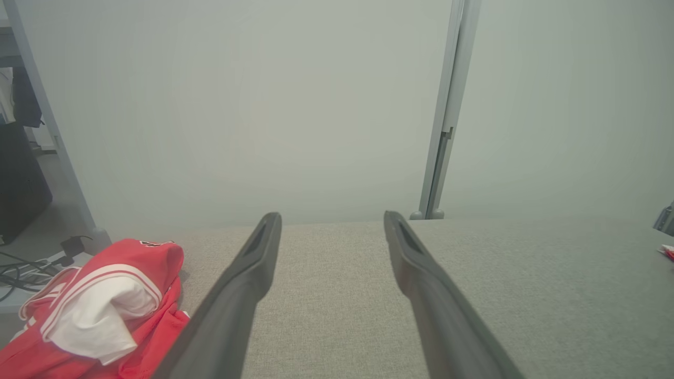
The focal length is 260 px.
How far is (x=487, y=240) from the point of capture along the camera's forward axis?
1.462ft

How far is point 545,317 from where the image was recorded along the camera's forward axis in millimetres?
289

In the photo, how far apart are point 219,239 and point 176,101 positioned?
388 mm

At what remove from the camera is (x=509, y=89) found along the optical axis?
69.5cm

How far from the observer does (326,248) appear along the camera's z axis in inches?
16.65

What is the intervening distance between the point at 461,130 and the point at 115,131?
912mm

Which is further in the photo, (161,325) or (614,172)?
(614,172)

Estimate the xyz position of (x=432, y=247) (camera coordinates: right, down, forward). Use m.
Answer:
(0.155, 0.075, 0.422)

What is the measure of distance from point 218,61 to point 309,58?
210 mm

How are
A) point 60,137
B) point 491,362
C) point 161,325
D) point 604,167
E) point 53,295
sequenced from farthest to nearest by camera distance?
point 604,167
point 60,137
point 53,295
point 161,325
point 491,362

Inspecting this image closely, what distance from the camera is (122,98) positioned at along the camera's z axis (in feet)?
1.93

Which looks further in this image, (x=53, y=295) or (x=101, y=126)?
(x=101, y=126)

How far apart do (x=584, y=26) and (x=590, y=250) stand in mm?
628

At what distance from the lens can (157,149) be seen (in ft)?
2.14

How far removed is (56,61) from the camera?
1.759ft

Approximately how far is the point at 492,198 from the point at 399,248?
0.91 metres

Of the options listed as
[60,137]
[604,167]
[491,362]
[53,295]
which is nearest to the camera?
[491,362]

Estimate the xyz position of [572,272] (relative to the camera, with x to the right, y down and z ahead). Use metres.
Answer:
(0.340, 0.104, 0.360)

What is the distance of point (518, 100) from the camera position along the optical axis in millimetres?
710

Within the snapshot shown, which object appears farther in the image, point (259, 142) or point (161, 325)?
point (259, 142)

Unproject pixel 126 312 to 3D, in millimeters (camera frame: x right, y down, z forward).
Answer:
(-209, 111, 248)

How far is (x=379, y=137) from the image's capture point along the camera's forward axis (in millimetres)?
714

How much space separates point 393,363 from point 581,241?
0.44m
